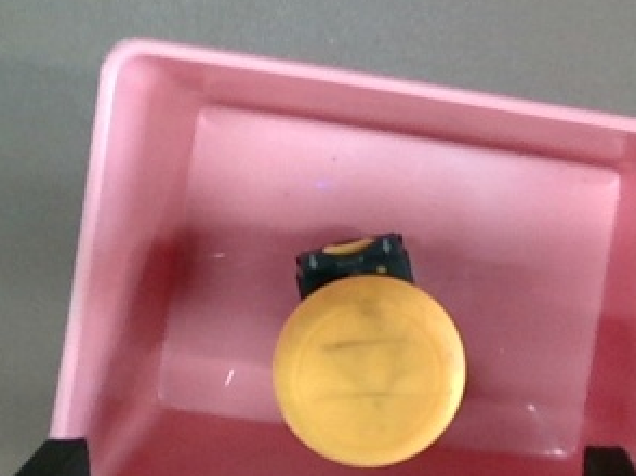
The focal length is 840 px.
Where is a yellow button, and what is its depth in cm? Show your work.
Pixel: (368, 377)
Opposite edges: (326, 456), (412, 285)
Size in the image = √((412 − 326)² + (456 − 285)²) = 191 px
Actual size ≈ 3.8 cm
Distance = focal length × actual size ÷ size in the image = 840 × 3.8 ÷ 191 = 16.7 cm
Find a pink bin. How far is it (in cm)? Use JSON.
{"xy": [135, 288], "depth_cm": 20.3}
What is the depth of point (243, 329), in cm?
24.4
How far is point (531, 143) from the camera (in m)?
0.231
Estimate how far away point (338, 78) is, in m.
0.178
